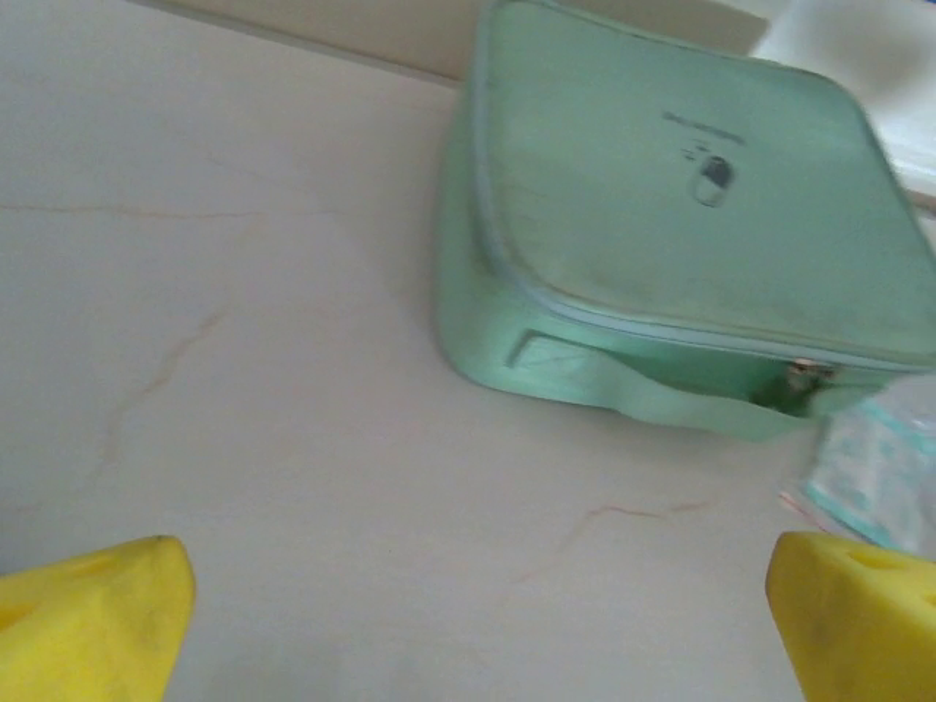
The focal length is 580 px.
shift to point the gripper at the pouch - 10 cm right, then 1 cm up.
the pouch forward distance from tips along the approach axis - 21 cm.
